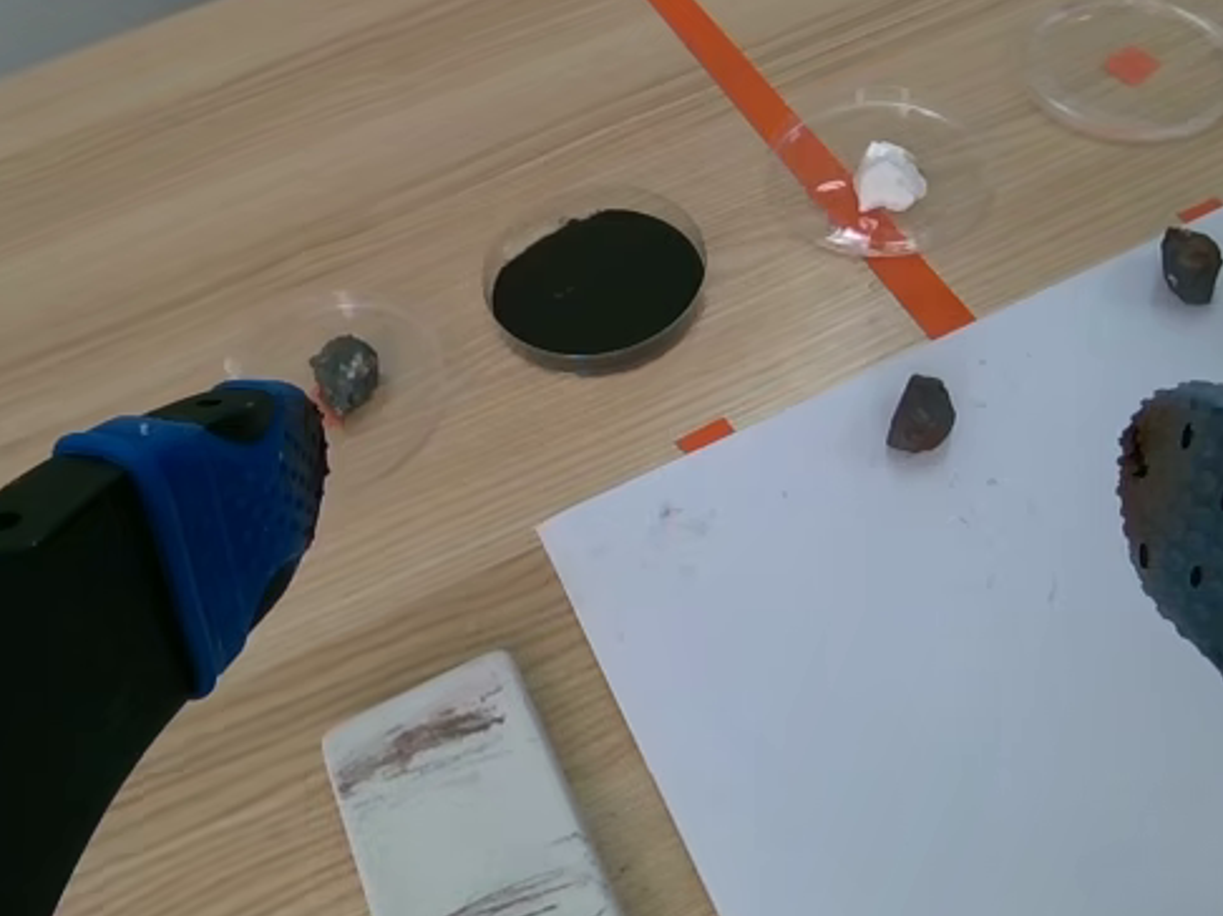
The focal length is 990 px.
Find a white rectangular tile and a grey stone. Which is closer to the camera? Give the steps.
White rectangular tile: at (479, 864), depth ≈ 26.9 cm
Grey stone: at (348, 371), depth ≈ 36.5 cm
Depths: 26.9 < 36.5
Closer to the camera: white rectangular tile
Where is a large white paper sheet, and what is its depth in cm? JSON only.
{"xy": [1005, 713], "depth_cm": 28.8}
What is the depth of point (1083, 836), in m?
0.27
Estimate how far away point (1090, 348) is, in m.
0.35
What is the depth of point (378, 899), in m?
0.27
